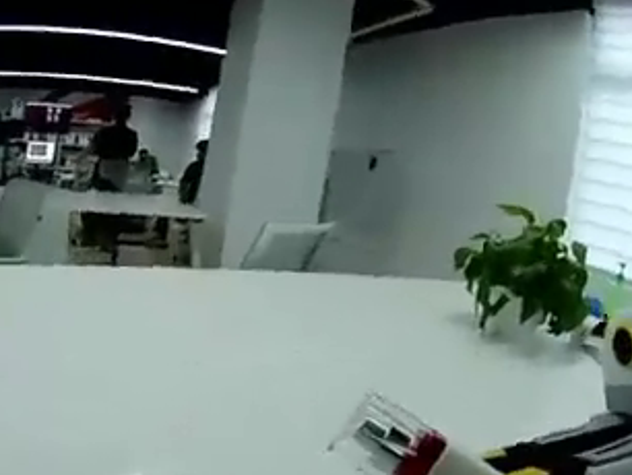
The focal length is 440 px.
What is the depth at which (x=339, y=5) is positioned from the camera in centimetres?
310.6

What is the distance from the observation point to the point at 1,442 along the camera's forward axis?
1.081 ft

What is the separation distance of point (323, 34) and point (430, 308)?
2.59 meters

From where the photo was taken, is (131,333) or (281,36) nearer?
(131,333)

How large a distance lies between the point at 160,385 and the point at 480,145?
2.86 m

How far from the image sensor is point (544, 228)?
3.711 feet

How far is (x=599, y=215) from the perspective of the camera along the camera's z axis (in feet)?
7.09

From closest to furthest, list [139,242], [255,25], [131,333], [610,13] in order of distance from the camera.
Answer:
[131,333] → [610,13] → [255,25] → [139,242]

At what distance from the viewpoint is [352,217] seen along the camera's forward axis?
3.90 meters

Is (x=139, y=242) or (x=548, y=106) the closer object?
(x=548, y=106)

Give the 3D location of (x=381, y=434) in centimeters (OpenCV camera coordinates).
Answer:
(3.3, 9.5, 19.5)

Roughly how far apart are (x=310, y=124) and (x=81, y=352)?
2864 mm

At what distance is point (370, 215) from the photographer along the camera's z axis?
146.42 inches

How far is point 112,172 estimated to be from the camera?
346.3 centimetres

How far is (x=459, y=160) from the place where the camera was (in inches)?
119.01

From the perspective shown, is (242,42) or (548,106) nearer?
(548,106)

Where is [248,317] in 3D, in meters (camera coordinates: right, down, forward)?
(-0.138, 0.162, 0.880)

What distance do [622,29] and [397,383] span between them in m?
2.74

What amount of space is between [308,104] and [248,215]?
94.8cm

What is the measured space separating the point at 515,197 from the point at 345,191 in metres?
1.70

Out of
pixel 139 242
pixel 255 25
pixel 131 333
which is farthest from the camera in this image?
pixel 139 242

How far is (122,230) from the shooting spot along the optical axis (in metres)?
3.25

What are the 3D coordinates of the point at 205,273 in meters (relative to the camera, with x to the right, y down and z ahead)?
(-0.300, 0.094, 1.158)
